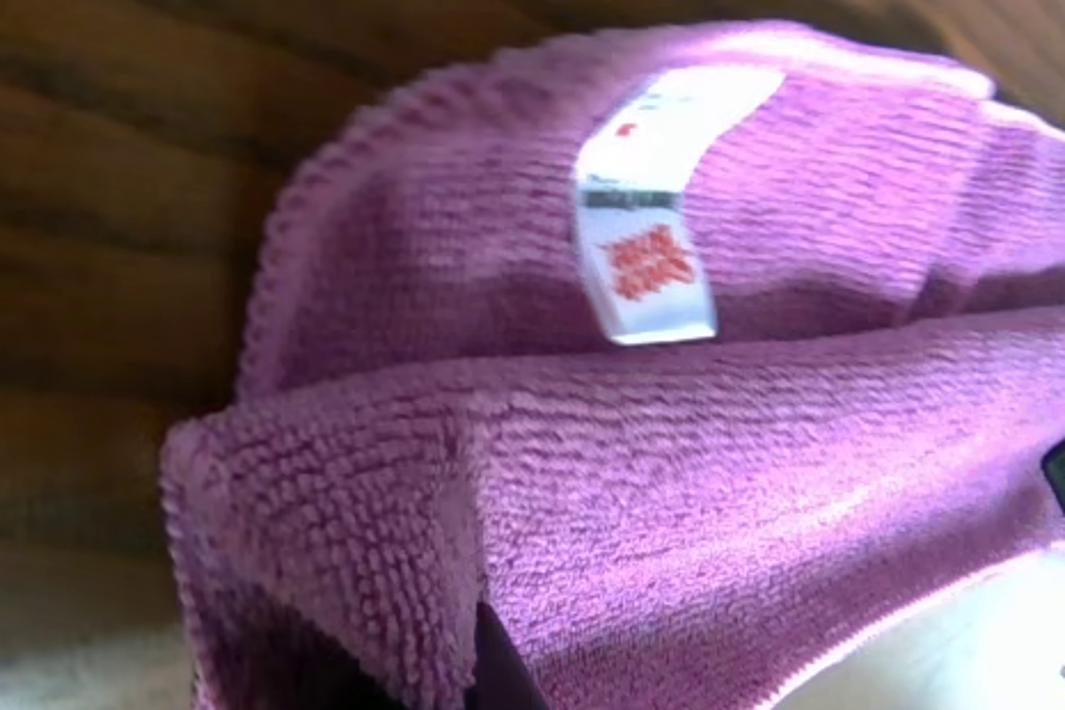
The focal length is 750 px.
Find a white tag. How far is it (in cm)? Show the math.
Location: (644, 150)
Edge pixels: (621, 342), (693, 68)
Span in the image = √((693 - 621)² + (342 - 68)²) = 283 px
Physical span ≈ 3.4 cm
Distance from the camera = focal length × physical span / span in the image = 750 × 3.4 / 283 = 9.0 cm
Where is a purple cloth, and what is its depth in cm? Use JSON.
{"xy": [706, 502], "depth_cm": 11.2}
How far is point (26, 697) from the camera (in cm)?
7.7
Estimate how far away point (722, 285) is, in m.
0.116
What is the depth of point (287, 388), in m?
0.077
